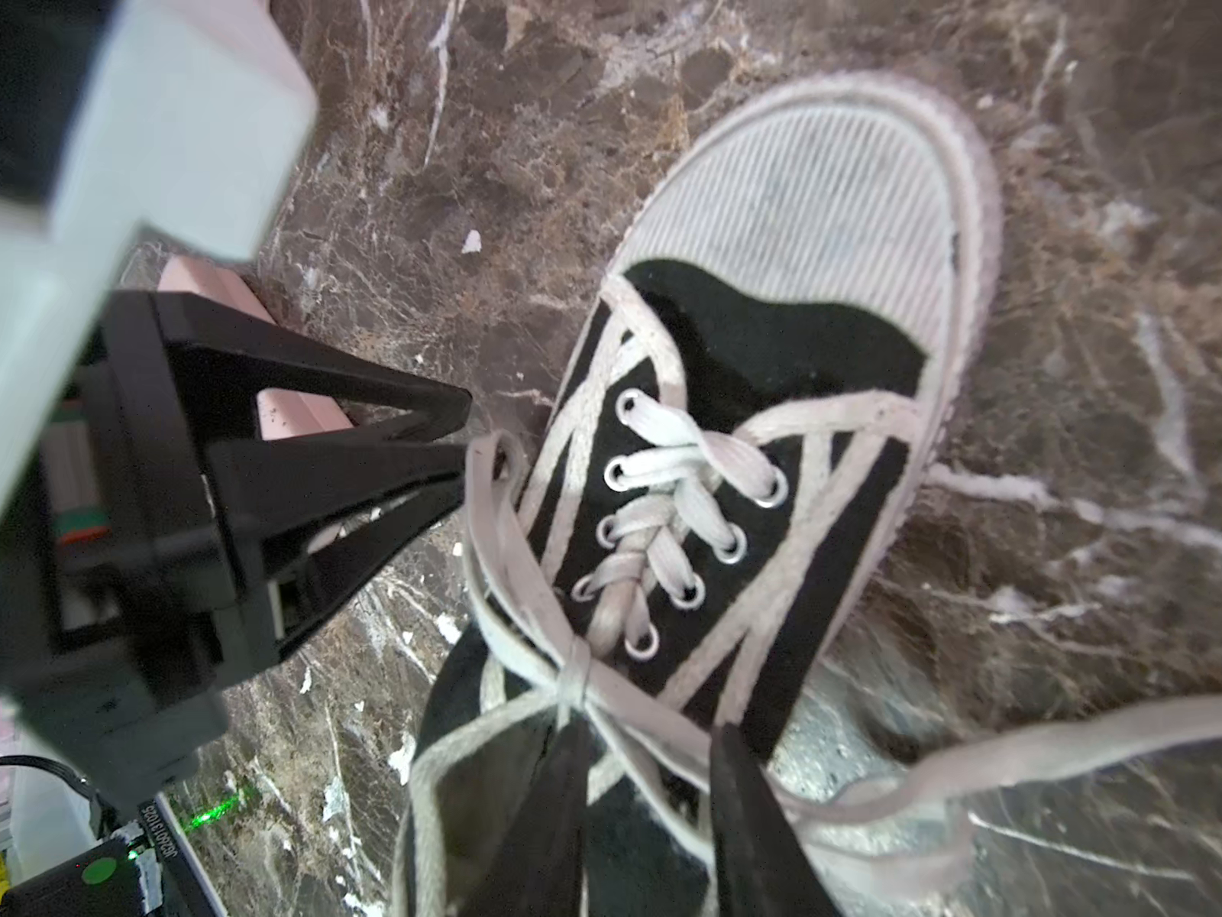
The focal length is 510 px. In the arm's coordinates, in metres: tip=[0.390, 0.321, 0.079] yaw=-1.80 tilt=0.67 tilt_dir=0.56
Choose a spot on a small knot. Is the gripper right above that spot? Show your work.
Small knot: at (576, 675)
Going straight down, the gripper lands at: (666, 730)
Error right in the image ≈ -0.018 m
Error up in the image ≈ 0.009 m
Image right, in the arm's axes = (cos(yaw), sin(yaw)) = (cos(-1.80), sin(-1.80)) = (-0.227, -0.974)
Image up, in the arm's axes = (-sin(yaw), cos(yaw)) = (0.974, -0.227)
Move = error right × image right + error up × image up = -0.018 × (-0.227, -0.974) + 0.009 × (0.974, -0.227) = (0.013, 0.015) m
Target = tip + move = (0.390, 0.321) + (0.013, 0.015) = (0.403, 0.336) m
Distance to move = √(0.013² + 0.015²) = 0.01985 m
Lined up (within 0.02 m)? 0.01985 < 0.02, so yes
